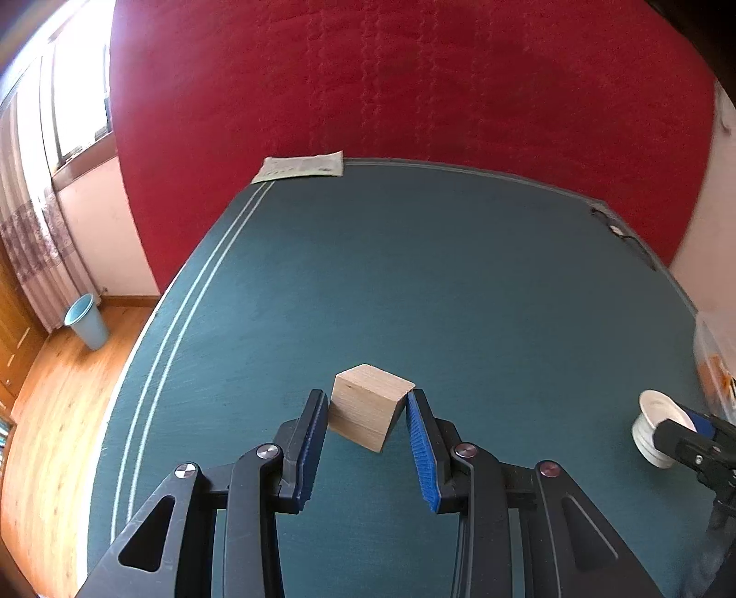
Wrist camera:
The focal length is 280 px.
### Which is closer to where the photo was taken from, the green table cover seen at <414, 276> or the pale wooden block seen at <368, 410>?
The pale wooden block.

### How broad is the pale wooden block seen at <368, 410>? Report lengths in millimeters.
30 millimetres.

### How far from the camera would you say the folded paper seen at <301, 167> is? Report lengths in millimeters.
406 millimetres.

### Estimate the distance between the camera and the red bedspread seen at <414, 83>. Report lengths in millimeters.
366 millimetres.

